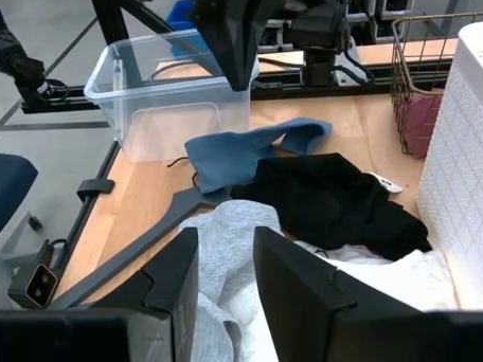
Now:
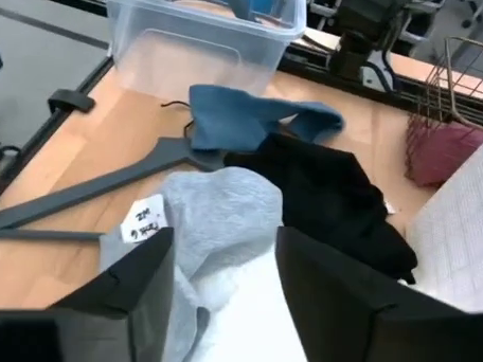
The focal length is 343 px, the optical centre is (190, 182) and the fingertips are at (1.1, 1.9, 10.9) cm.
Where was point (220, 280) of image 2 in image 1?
[245, 297]
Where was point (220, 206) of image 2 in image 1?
[224, 236]
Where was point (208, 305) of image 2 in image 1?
[237, 319]
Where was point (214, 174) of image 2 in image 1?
[214, 211]
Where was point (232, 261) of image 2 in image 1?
[250, 279]
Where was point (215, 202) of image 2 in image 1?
[219, 234]
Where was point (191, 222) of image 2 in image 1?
[204, 257]
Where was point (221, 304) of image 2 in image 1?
[251, 316]
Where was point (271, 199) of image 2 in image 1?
[265, 217]
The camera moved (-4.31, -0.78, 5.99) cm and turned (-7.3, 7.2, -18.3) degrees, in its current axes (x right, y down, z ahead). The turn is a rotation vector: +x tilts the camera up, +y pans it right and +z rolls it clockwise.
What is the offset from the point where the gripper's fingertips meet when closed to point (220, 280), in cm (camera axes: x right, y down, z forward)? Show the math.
In image 1: (245, 297)
Lens distortion: small
Corrected for the turn = (245, 297) rotated by (7.3, -7.2, 18.3) degrees = (171, 254)
Disparity in x = 171 − 220 = -49 px
Pixels from centre = 171 − 190 = -19 px
Depth = (focal length × move right − pixels from centre × move ahead) ÷ disparity = (343 × (-4.31) − (-19) × 5.99) ÷ (-49) = (-1478.33 − (-113.81)) ÷ (-49) = -1364.52 ÷ (-49) = 27.8 cm
Right of the camera = (x − centre x) × depth ÷ focal length = (220 − 190) × 27.8 ÷ 343 = 2.4 cm
Down from the camera = (y − centre y) × depth ÷ focal length = (280 − 182) × 27.8 ÷ 343 = 7.9 cm
From the fingertips = (right, down, depth) − fingertips = (2.4, 7.9, 27.8) − (1.1, 1.9, 10.9) = (1.3, 6.0, 16.9) cm
If I closed now, would that point be between the fingertips? no
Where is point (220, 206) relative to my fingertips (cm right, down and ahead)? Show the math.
In image 1: (224, 236)
Lens distortion: small
Corrected for the turn = (224, 236) rotated by (7.3, -7.2, 18.3) degrees = (170, 193)
Disparity in x = 170 − 220 = -50 px
Pixels from centre = 170 − 190 = -20 px
Depth = (focal length × move right − pixels from centre × move ahead) ÷ disparity = (343 × (-4.31) − (-20) × 5.99) ÷ (-50) = (-1478.33 − (-119.8)) ÷ (-50) = -1358.53 ÷ (-50) = 27.2 cm
Right of the camera = (x − centre x) × depth ÷ focal length = (220 − 190) × 27.2 ÷ 343 = 2.4 cm
Down from the camera = (y − centre y) × depth ÷ focal length = (206 − 182) × 27.2 ÷ 343 = 1.9 cm
From the fingertips = (right, down, depth) − fingertips = (2.4, 1.9, 27.2) − (1.1, 1.9, 10.9) = (1.3, 0.0, 16.3) cm
If I closed now, would that point be between the fingertips? no
